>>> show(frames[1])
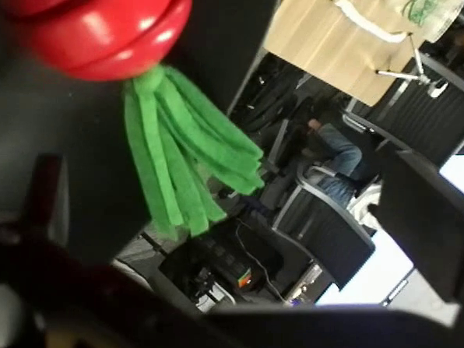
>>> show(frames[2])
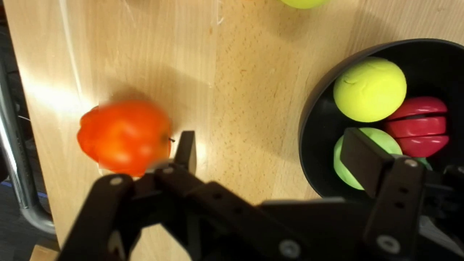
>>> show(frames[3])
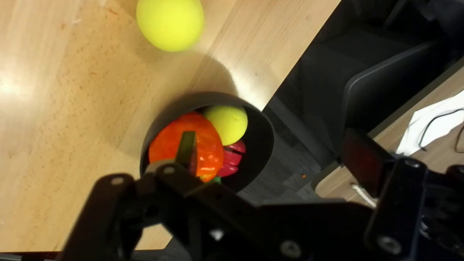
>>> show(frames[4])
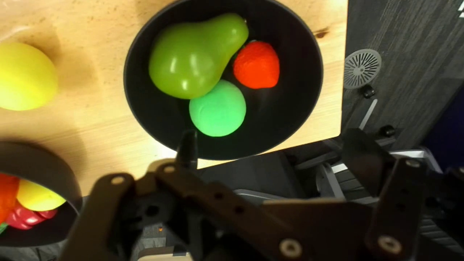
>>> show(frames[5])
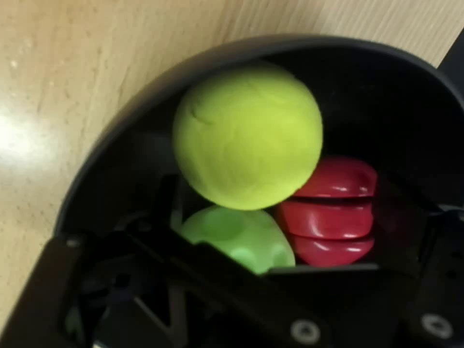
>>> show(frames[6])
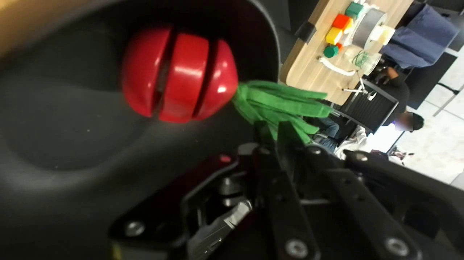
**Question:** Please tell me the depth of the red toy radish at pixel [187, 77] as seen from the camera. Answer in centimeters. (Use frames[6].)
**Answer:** 13.1cm

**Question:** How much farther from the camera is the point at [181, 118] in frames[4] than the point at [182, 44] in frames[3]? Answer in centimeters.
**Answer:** 4.9cm

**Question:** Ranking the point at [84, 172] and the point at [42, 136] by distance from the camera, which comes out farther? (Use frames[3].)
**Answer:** the point at [84, 172]

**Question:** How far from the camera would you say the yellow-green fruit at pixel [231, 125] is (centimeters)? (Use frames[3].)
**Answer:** 30.7cm

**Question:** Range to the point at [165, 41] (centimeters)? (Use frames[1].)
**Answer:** 16.7cm

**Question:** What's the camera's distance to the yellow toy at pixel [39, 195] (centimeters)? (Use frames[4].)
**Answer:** 30.7cm

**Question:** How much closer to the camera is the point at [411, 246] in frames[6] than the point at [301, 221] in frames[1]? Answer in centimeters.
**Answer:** 319.4cm

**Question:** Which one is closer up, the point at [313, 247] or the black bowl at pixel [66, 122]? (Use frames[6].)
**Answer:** the point at [313, 247]

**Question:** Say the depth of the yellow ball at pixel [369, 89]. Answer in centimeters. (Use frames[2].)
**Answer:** 22.6cm

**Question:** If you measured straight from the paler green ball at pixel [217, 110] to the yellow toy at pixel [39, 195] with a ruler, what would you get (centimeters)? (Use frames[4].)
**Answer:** 23.5cm

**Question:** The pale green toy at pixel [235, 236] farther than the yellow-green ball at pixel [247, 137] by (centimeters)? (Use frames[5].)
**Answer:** 3.4cm

